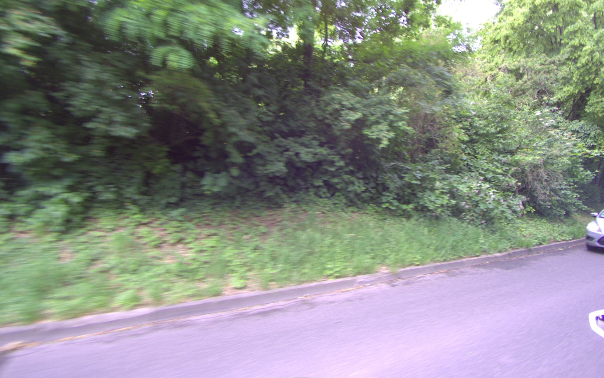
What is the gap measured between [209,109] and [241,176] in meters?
2.31

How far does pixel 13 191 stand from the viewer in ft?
16.1

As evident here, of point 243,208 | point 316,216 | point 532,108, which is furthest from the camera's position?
point 532,108

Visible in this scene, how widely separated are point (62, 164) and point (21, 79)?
1310 millimetres

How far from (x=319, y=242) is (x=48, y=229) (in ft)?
14.1

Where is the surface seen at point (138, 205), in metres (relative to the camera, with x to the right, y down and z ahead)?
(-3.04, 0.25, 5.67)

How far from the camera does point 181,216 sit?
569cm

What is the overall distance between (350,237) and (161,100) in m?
4.47

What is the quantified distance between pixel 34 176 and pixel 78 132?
1192 mm

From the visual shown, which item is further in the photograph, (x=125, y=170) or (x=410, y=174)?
(x=410, y=174)

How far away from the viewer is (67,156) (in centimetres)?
481

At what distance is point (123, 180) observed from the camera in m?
5.60

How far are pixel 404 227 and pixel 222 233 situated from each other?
4.30 m

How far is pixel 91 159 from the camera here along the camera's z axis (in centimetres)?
569

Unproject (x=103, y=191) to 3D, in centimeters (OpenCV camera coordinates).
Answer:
(-339, 0, 522)

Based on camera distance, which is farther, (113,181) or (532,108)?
(532,108)

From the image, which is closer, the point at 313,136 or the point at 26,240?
the point at 26,240

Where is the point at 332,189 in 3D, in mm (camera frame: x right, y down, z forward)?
(735, -50, 8001)

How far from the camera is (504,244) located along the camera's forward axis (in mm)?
7847

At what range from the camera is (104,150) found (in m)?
5.97

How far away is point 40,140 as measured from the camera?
444 centimetres

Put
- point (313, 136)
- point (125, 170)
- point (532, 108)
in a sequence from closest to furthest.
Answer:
point (125, 170) < point (313, 136) < point (532, 108)

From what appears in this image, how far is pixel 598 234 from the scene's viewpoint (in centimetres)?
907
